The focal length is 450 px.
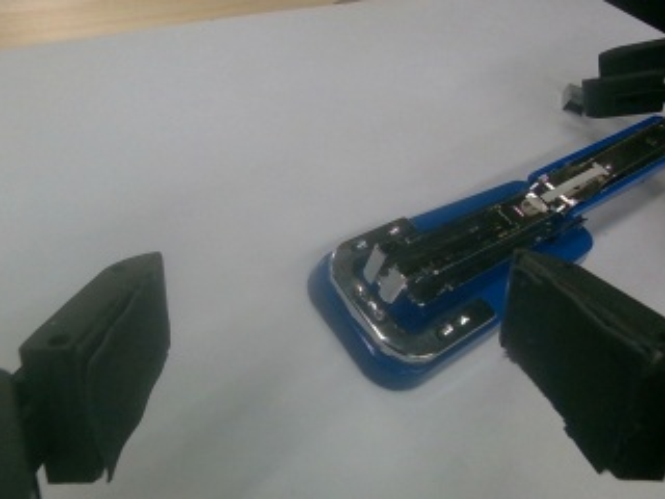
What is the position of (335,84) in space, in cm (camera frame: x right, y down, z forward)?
(0.1, -10.0, 27.3)

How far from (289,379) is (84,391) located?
9.8cm

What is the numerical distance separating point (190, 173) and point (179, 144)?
0.067ft

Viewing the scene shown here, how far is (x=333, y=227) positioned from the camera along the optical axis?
201mm

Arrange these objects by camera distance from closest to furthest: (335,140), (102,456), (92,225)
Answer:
1. (102,456)
2. (92,225)
3. (335,140)

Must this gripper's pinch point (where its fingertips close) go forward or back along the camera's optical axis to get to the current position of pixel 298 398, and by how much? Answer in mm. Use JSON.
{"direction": "forward", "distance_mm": 36}

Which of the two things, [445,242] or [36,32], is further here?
[36,32]

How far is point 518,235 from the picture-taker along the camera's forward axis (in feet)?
0.611

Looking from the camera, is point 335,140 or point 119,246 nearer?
point 119,246

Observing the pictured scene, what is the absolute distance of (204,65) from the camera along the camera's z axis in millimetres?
255

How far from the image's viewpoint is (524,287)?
9.0 centimetres

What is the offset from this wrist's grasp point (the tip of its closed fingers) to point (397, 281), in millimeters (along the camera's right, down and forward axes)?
(21, 2, 28)

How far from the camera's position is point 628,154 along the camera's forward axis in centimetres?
23.0

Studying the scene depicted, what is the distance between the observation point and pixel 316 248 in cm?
19.1

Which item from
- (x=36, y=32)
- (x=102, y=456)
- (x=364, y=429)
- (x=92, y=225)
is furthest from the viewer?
(x=36, y=32)

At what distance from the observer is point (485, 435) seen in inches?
6.21

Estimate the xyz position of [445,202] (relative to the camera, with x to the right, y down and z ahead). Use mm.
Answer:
(55, -23, 229)

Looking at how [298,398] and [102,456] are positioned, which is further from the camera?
[298,398]

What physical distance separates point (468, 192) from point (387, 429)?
5.33 inches

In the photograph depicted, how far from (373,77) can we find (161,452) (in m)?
0.243

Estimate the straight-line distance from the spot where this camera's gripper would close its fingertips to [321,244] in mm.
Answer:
80

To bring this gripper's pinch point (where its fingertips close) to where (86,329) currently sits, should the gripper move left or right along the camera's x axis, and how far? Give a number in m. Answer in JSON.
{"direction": "left", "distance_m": 0.036}

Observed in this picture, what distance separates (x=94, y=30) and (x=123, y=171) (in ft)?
0.533

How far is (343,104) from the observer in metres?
0.262

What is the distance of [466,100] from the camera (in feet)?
0.969

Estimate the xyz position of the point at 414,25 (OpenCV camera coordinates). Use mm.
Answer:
(62, -170, 348)

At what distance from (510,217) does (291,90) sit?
0.142 m
